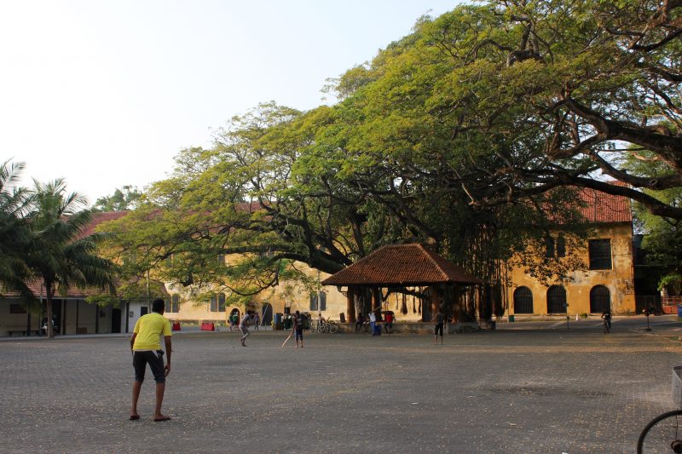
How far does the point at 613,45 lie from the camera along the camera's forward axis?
1925 centimetres

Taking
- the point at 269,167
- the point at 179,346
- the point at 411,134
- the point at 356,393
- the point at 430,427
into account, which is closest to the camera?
the point at 430,427

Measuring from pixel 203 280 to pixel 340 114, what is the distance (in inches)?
545

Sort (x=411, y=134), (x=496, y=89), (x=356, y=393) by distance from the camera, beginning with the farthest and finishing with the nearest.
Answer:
(x=411, y=134) > (x=496, y=89) > (x=356, y=393)

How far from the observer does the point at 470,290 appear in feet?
134

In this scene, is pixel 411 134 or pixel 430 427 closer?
pixel 430 427

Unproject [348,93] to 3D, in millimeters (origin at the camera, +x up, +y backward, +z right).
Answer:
(8221, -43031, 445)

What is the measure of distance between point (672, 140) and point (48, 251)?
2972cm

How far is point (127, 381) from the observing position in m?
14.8

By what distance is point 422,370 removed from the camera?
16391 millimetres

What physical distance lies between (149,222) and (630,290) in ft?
139

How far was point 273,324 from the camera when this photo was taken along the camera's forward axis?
50969mm

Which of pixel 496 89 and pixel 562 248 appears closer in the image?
pixel 496 89

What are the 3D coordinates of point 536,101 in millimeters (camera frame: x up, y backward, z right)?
(4022, -22484, 6279)

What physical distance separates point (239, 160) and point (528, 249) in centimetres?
2039

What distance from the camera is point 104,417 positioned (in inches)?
385

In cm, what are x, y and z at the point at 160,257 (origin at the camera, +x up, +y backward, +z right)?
(-170, -3875, -997)

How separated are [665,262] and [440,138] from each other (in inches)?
1398

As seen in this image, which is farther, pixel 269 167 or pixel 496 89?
pixel 269 167

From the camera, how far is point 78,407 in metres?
10.8

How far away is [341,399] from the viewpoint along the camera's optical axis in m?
11.5

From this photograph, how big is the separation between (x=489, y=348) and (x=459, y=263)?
16058 mm

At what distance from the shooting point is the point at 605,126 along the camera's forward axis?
66.6 ft
